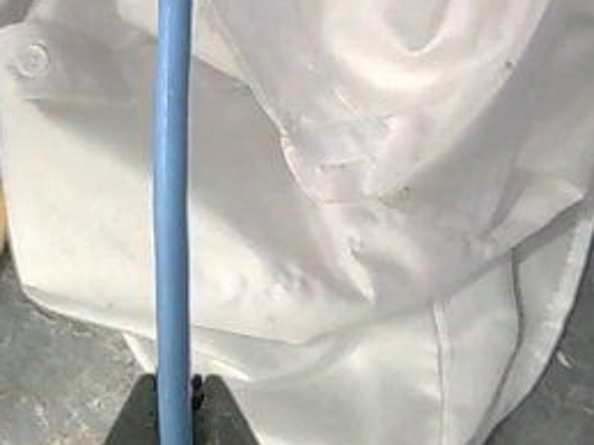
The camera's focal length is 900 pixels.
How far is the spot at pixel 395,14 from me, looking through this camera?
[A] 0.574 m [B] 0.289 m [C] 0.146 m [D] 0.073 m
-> [B]
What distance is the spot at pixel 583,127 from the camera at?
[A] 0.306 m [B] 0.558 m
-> [A]
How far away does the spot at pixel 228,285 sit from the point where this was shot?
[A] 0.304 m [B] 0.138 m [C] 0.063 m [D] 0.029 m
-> [A]
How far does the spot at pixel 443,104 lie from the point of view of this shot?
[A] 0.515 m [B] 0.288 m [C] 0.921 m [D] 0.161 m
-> [B]
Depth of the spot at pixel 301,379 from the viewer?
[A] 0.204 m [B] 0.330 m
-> [B]
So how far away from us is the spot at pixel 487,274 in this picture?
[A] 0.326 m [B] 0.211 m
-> [A]
